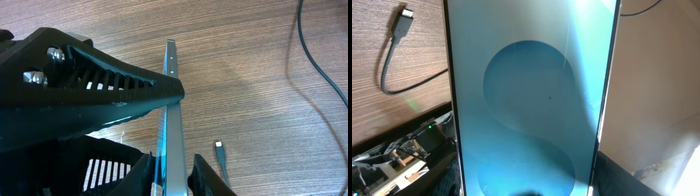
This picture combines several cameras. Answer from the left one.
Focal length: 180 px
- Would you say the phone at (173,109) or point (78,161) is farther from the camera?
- point (78,161)
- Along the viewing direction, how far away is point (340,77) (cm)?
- 26.0cm
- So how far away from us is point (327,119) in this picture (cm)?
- 25.6cm
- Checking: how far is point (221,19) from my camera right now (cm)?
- 28.4cm
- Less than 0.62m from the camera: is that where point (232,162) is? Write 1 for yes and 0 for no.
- 1
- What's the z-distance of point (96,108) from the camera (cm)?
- 6.4cm
